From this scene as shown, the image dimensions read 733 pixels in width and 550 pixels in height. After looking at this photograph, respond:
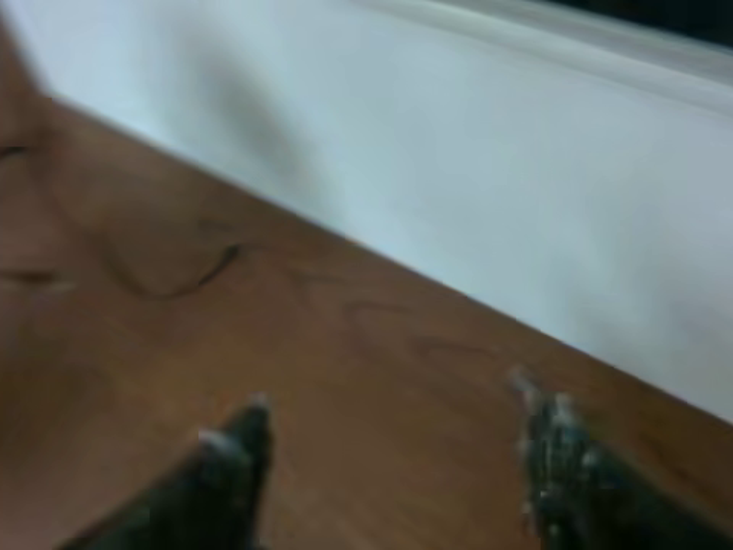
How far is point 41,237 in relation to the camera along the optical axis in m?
0.772

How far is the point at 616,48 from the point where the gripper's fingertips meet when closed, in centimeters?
41.9

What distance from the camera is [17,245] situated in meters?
0.763

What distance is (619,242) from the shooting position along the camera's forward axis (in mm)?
492

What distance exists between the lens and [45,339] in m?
0.660

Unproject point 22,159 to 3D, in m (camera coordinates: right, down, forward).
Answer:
(-0.601, -0.202, 0.886)

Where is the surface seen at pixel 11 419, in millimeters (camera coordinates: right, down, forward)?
(-412, 168, 593)

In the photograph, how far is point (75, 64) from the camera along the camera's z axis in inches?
32.75

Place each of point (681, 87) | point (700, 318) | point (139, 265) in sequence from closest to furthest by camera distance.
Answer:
point (681, 87)
point (700, 318)
point (139, 265)

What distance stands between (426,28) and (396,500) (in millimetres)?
479

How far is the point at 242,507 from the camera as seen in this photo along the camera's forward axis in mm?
88

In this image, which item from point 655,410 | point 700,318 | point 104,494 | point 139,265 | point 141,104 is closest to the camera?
point 700,318

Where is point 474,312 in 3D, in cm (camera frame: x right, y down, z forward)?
(15.1, 5.2, 68.8)

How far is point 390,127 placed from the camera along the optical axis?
55.4 cm

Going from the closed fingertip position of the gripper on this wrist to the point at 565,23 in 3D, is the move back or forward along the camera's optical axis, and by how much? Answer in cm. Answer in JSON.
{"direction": "forward", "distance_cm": 32.2}

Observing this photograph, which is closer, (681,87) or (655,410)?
(681,87)

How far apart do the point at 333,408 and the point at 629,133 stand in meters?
0.430

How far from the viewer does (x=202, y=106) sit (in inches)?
28.31

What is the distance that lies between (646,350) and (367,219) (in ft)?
1.284

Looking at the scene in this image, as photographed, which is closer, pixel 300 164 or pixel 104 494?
pixel 104 494

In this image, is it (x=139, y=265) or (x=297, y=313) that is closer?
(x=297, y=313)

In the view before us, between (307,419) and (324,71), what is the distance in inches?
15.75

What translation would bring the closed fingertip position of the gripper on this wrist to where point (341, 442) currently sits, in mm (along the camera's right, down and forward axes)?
(-32, 159, 480)

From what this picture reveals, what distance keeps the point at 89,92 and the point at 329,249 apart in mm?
514

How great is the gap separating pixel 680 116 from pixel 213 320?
1.893ft

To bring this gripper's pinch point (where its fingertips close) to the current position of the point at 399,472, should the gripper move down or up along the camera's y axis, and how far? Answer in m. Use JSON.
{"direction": "down", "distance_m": 0.187}

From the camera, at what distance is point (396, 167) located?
593 mm
